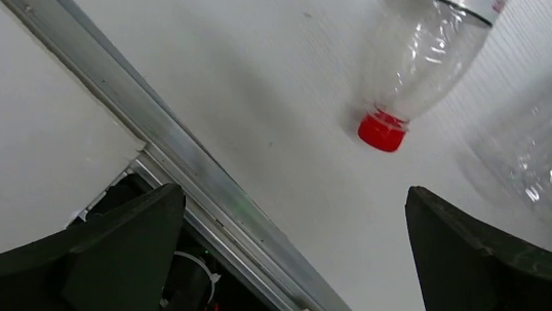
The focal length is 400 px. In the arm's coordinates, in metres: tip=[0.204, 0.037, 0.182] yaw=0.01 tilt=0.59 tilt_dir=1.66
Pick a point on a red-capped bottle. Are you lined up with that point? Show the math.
Red-capped bottle: pixel (438, 11)
Spot straight below the gripper: (314, 104)
Offset right in the image ≈ 0.089 m
Offset up in the image ≈ 0.068 m
Image right, in the arm's axes = (cos(yaw), sin(yaw)) = (cos(0.01), sin(0.01)) = (1.000, 0.010)
Image up, in the arm's axes = (-sin(yaw), cos(yaw)) = (-0.010, 1.000)
Move = offset right × image right + offset up × image up = 0.089 × (1.000, 0.010) + 0.068 × (-0.010, 1.000) = (0.088, 0.069) m
Goal = tip + move = (0.204, 0.037) + (0.088, 0.069) = (0.292, 0.106) m
Distance to move = √(0.088² + 0.069²) = 0.112 m
Lined up (within 0.02 m)? 0.112 ≥ 0.02, so no
